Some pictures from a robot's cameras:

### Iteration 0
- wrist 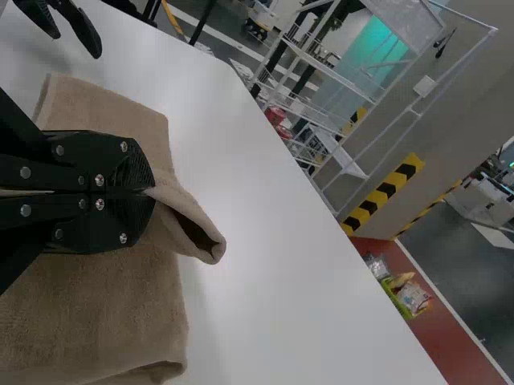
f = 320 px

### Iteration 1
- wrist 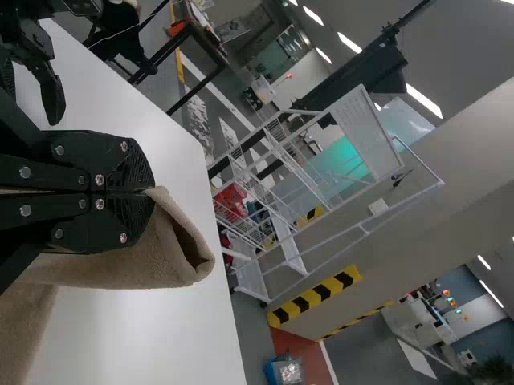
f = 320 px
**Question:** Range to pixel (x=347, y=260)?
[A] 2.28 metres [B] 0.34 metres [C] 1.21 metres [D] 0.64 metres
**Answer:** A

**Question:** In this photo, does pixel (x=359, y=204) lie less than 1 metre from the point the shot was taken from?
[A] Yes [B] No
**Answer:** B

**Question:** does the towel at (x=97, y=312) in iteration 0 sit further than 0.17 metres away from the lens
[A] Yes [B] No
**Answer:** A

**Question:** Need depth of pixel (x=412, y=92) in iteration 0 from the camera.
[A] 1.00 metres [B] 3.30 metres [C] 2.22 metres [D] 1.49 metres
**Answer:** C

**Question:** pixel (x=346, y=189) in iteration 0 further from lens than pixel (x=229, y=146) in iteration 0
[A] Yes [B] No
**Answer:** A

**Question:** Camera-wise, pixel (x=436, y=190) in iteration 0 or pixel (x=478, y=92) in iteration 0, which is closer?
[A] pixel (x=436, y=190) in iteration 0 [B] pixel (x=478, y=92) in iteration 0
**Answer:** B

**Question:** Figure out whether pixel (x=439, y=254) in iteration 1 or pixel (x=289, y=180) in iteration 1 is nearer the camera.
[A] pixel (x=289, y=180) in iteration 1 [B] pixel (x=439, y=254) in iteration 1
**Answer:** B

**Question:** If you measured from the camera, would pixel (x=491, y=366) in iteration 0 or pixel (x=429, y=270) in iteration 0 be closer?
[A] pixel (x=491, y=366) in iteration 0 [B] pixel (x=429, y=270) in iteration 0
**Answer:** A

